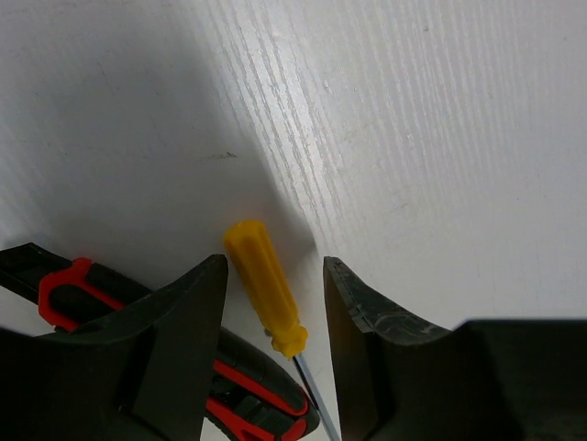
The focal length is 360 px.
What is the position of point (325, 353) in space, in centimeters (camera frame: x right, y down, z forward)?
(2.0, 6.7, 18.7)

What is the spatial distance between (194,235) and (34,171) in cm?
6.2

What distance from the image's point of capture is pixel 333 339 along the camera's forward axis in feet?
0.380

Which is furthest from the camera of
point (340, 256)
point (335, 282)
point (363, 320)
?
point (340, 256)

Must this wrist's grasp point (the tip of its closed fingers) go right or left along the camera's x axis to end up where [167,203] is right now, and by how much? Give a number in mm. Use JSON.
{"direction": "left", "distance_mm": 42}

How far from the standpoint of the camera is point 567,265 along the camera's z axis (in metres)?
0.206

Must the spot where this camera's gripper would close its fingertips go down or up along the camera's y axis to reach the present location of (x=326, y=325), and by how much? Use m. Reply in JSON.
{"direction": "down", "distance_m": 0.034}

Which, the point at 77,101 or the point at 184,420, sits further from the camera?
the point at 77,101

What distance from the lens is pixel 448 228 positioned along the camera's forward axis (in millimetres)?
178

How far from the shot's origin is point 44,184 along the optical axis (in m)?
0.130

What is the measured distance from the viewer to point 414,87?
0.490ft

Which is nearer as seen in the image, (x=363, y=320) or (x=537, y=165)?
(x=363, y=320)

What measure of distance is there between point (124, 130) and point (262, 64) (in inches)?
2.21

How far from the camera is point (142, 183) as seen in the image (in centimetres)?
13.8

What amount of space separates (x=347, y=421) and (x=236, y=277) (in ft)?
0.270

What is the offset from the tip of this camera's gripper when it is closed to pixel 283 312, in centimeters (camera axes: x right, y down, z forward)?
(0.4, 2.2, 0.9)

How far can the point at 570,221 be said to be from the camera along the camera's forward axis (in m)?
0.195

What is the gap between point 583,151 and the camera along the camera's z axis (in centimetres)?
18.1

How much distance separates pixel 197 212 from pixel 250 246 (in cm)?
2.6

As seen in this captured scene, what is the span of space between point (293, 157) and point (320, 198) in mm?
22

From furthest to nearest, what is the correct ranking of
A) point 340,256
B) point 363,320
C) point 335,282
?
point 340,256
point 335,282
point 363,320

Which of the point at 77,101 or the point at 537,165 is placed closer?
the point at 77,101

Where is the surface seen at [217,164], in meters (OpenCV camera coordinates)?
(-0.027, -0.023, 0.142)

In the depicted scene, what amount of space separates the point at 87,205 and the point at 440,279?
16.8cm

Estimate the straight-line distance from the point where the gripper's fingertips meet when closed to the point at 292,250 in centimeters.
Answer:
1.6

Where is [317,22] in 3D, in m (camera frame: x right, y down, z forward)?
(0.012, -0.075, 0.133)

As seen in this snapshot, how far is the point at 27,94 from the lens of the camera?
120 millimetres
